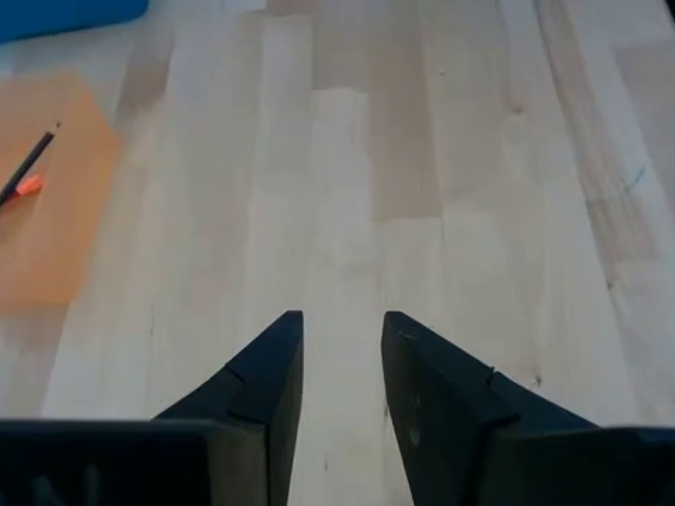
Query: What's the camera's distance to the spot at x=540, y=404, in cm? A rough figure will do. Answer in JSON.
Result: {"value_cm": 6}
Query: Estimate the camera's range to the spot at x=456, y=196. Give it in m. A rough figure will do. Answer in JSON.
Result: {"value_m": 0.33}
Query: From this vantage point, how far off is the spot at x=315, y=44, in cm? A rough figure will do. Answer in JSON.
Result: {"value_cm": 41}
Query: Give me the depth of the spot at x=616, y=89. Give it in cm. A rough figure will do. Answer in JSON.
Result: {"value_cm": 35}
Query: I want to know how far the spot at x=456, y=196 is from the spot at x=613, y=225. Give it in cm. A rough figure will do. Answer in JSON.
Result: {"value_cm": 10}
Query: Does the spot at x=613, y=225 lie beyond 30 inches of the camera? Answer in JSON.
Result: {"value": false}
